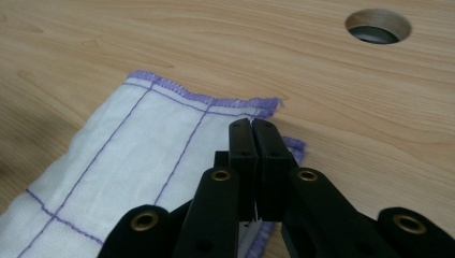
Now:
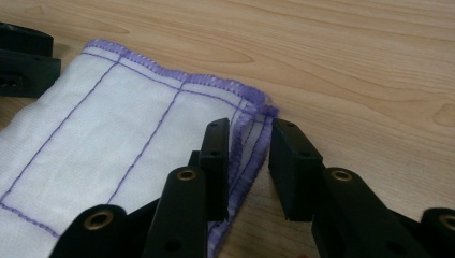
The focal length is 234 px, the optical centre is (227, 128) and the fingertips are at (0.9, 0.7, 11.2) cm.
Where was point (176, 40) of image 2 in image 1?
[216, 75]
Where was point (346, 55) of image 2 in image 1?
[373, 97]
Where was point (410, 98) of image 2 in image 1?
[436, 140]
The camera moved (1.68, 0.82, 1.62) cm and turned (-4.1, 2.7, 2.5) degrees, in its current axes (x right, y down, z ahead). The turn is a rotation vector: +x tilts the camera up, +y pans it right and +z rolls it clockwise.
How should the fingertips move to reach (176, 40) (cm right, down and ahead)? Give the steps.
Match in image 1: (216, 75)
Lens distortion: small
With the camera's turn undone = (216, 75) rotated by (4.1, -2.7, -2.5) degrees = (202, 58)
Disparity in x = 202 - 176 = 26 px
Pixels from centre = 202 - 227 = -25 px
Depth = (focal length * move right - pixels from centre * move ahead) / disparity = (234 * 1.68 - (-25) * 1.62) / 26 = (393.12 - (-40.5)) / 26 = 433.62 / 26 = 16.7 cm
Right of the camera = (x - centre x) * depth / focal length = (176 - 227) * 16.7 / 234 = -3.6 cm
Down from the camera = (y - centre y) * depth / focal length = (40 - 128) * 16.7 / 234 = -6.3 cm
Offset = (right, down, depth) - fingertips = (-3.6, -6.3, 16.7) - (0.9, 0.7, 11.2) = (-4.5, -7.0, 5.5) cm
If I closed now, would that point be between the fingertips? no
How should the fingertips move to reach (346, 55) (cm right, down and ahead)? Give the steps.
Match in image 1: (373, 97)
Lens distortion: small
With the camera's turn undone = (373, 97) rotated by (4.1, -2.7, -2.5) degrees = (358, 75)
Disparity in y = 75 - 55 = 20 px
Pixels from centre = 75 - 128 = -53 px
Depth = (focal length * move down - pixels from centre * move ahead) / disparity = (234 * 0.82 - (-53) * 1.62) / 20 = (191.88 - (-85.86)) / 20 = 277.74 / 20 = 13.9 cm
Right of the camera = (x - centre x) * depth / focal length = (346 - 227) * 13.9 / 234 = 7.1 cm
Down from the camera = (y - centre y) * depth / focal length = (55 - 128) * 13.9 / 234 = -4.3 cm
Offset = (right, down, depth) - fingertips = (7.1, -4.3, 13.9) - (0.9, 0.7, 11.2) = (6.2, -5.0, 2.7) cm
If I closed now, would that point be between the fingertips? no
